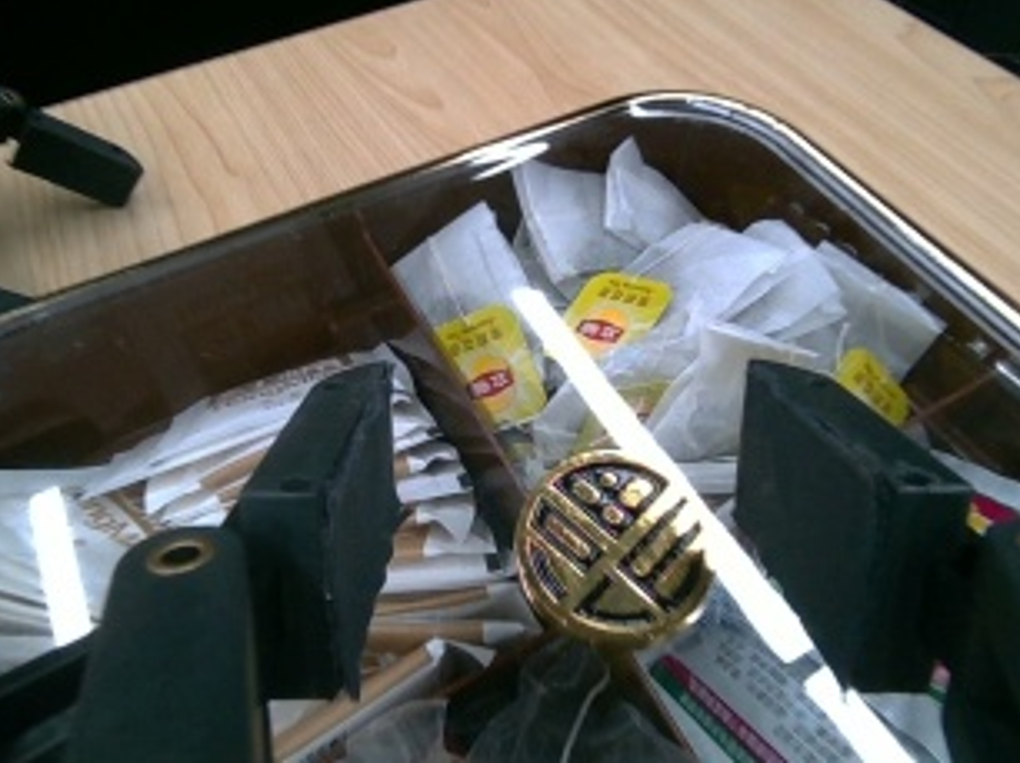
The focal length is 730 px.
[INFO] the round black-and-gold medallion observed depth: 12 centimetres.
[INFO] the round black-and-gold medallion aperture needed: 3 centimetres.
